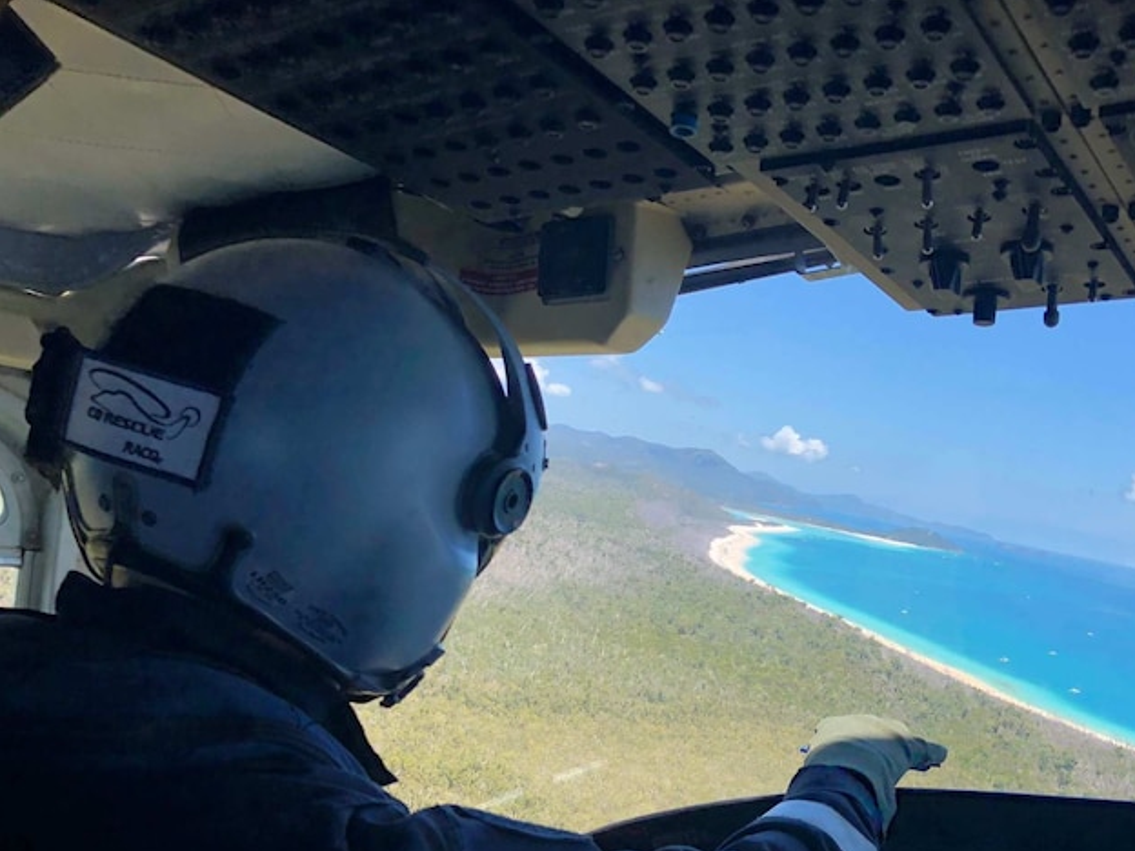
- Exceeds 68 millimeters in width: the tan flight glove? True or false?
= True.
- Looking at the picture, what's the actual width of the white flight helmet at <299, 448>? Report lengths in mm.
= 223
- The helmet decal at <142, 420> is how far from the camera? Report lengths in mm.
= 779
